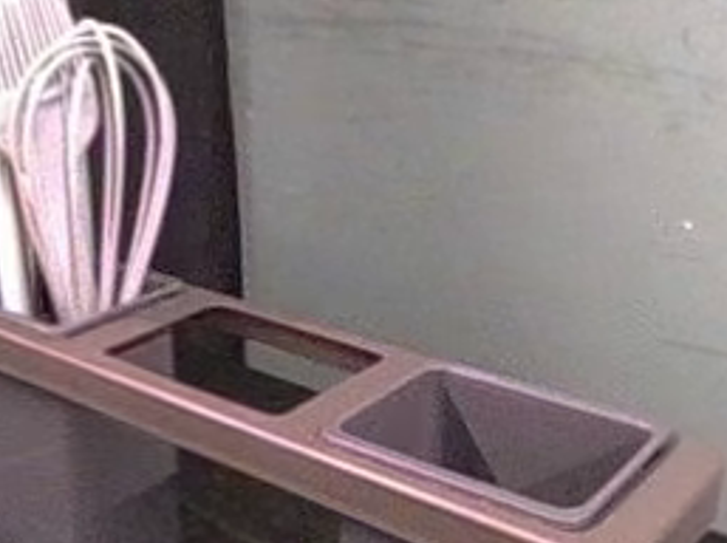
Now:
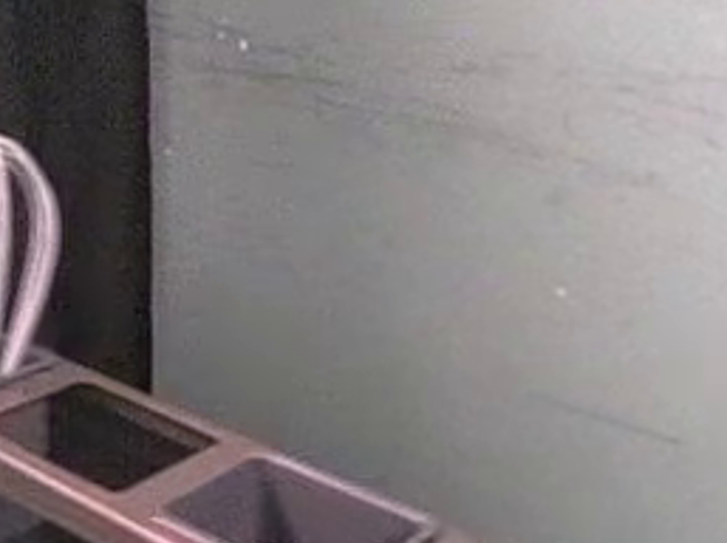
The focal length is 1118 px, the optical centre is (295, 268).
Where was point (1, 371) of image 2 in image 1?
[121, 301]
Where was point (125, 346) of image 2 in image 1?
hidden
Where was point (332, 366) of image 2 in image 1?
[437, 325]
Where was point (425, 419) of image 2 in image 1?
[542, 375]
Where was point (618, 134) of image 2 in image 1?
out of view
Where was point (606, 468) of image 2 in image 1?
out of view
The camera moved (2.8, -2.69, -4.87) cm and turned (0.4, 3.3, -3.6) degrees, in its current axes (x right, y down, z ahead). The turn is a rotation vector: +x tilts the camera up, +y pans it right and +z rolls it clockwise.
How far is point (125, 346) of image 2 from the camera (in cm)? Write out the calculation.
Same point in image 1: hidden, so can't triangulate
Estimated depth ≈ 110.1 cm
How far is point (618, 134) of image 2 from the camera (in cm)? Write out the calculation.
Same point in image 1: out of view, so can't triangulate
Estimated depth ≈ 78.6 cm
